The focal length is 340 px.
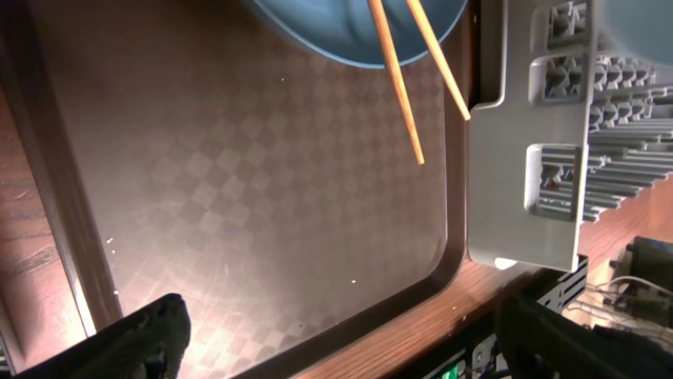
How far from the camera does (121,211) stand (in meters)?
0.178

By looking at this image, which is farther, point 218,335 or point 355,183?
point 355,183

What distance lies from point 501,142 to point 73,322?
0.347 m

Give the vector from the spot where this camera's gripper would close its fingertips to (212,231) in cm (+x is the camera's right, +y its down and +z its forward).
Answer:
(-7.6, -0.9, 11.2)

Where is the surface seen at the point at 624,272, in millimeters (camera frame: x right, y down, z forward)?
(2292, 659, 2718)

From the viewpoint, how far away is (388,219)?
0.289 meters

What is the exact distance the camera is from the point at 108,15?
0.163m

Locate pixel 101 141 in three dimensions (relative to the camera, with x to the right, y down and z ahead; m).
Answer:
(-0.119, -0.024, 0.169)

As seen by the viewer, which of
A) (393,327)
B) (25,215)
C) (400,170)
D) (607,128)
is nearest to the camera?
(25,215)

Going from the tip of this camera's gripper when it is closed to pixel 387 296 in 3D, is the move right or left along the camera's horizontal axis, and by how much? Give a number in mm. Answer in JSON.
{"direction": "right", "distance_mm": 44}

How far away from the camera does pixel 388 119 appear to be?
0.893 feet

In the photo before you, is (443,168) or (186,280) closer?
(186,280)

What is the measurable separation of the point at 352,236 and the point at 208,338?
0.402 ft

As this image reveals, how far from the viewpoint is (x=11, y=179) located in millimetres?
153

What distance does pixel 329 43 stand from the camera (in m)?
0.214

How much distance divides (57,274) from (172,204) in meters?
0.062

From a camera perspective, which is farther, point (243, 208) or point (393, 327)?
point (393, 327)

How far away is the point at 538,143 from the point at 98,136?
1.060 ft

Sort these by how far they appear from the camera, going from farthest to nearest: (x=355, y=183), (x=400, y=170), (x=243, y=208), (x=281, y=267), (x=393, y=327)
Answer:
1. (x=393, y=327)
2. (x=400, y=170)
3. (x=355, y=183)
4. (x=281, y=267)
5. (x=243, y=208)

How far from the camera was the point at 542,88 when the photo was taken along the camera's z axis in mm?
287

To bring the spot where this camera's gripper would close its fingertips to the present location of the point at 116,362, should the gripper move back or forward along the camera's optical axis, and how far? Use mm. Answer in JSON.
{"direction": "back", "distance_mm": 28}

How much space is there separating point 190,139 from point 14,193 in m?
0.081

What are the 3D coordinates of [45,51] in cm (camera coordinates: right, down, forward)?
(-13.2, -6.3, 15.2)

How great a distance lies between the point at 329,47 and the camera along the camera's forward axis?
0.654ft

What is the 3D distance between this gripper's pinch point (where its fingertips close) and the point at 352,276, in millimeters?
185

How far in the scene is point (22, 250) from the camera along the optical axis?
15.9 centimetres

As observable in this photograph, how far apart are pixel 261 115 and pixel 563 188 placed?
263 millimetres
